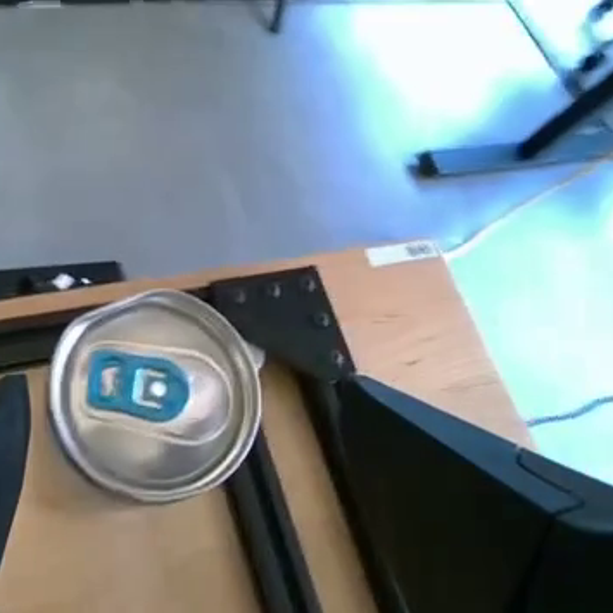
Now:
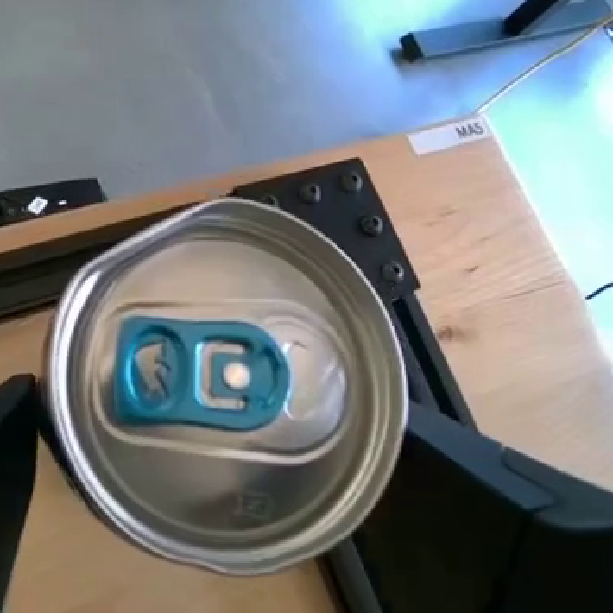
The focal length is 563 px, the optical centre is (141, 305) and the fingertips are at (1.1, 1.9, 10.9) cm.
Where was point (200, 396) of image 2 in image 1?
[135, 398]
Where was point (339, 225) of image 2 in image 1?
[292, 317]
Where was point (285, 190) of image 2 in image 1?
[251, 287]
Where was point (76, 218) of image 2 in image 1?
[91, 293]
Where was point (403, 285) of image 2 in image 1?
[342, 369]
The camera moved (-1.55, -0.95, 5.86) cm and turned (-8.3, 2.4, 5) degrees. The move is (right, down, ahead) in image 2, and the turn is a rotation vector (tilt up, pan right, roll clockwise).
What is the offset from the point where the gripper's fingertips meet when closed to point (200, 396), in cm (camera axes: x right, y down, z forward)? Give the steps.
Same point in image 1: (135, 398)
Lens distortion: small
Corrected for the turn = (135, 398) rotated by (8.3, -2.4, -5) degrees = (116, 317)
Shift in x = 116 - 200 = -84 px
Pixels from centre = 116 - 141 = -25 px
Depth = (focal length × move right - pixels from centre × move ahead) / shift = (563 × (-1.55) - (-25) × 5.86) / (-84) = (-872.65 - (-146.5)) / (-84) = -726.15 / (-84) = 8.6 cm
Right of the camera = (x - centre x) × depth / focal length = (200 - 141) × 8.6 / 563 = 0.9 cm
Down from the camera = (y - centre y) × depth / focal length = (396 - 305) × 8.6 / 563 = 1.4 cm
From the fingertips = (right, down, depth) - fingertips = (0.9, 1.4, 8.6) - (1.1, 1.9, 10.9) = (-0.2, -0.5, -2.3) cm
Between the fingers? maybe
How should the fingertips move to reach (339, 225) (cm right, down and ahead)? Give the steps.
Same point in image 1: (292, 317)
Lens distortion: small
Corrected for the turn = (292, 317) rotated by (8.3, -2.4, -5) degrees = (265, 223)
Shift in x = 265 - 339 = -74 px
Pixels from centre = 265 - 141 = 124 px
Depth = (focal length × move right - pixels from centre × move ahead) / shift = (563 × (-1.55) - 124 × 5.86) / (-74) = (-872.65 - 726.64) / (-74) = -1599.29 / (-74) = 21.6 cm
Right of the camera = (x - centre x) × depth / focal length = (339 - 141) × 21.6 / 563 = 7.6 cm
Down from the camera = (y - centre y) × depth / focal length = (225 - 305) × 21.6 / 563 = -3.1 cm
From the fingertips = (right, down, depth) - fingertips = (7.6, -3.1, 21.6) - (1.1, 1.9, 10.9) = (6.5, -5.0, 10.7) cm
Between the fingers? no
